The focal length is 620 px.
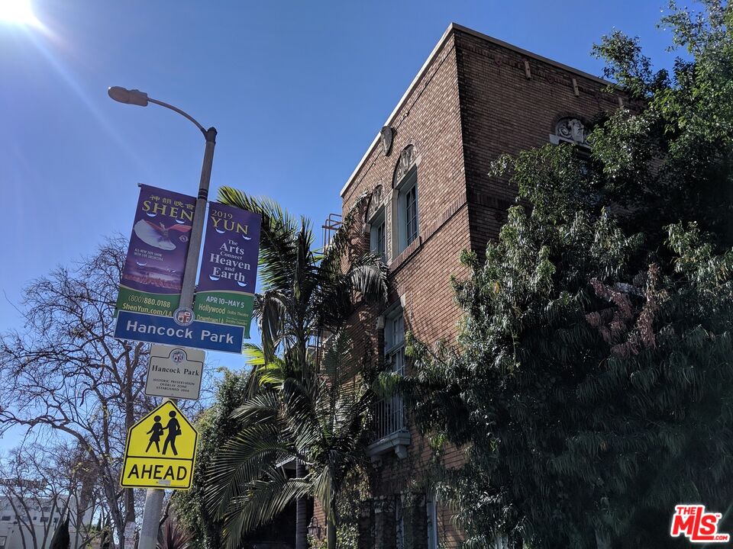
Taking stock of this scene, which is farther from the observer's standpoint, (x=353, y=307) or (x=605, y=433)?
(x=353, y=307)

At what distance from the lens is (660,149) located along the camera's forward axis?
10.2m

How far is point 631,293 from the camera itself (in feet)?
24.1

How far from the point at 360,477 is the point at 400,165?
7.42 m

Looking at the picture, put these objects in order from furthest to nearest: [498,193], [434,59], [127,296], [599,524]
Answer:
[434,59]
[498,193]
[127,296]
[599,524]

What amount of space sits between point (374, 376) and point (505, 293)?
220 inches

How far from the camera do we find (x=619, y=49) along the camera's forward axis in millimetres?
10859

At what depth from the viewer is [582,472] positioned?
247 inches

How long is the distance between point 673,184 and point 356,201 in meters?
8.96

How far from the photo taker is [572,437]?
21.1ft

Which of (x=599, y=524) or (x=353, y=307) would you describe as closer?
(x=599, y=524)

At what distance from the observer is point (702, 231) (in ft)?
30.0

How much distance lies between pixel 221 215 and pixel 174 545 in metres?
19.1

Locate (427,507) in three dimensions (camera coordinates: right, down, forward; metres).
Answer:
(1.10, 4.22, 11.15)

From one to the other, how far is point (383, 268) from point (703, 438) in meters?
8.91

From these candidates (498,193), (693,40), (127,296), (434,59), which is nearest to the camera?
(127,296)

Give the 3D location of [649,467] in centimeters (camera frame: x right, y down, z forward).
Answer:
(300, 205, 652)

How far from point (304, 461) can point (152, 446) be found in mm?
5881

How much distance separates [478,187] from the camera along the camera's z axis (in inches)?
462

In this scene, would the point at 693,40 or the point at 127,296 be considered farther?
the point at 693,40

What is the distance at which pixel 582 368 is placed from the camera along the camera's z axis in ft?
23.8

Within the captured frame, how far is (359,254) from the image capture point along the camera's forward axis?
16750 mm

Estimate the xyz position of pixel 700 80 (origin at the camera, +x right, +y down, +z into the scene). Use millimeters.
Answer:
(4883, -2841, 9000)
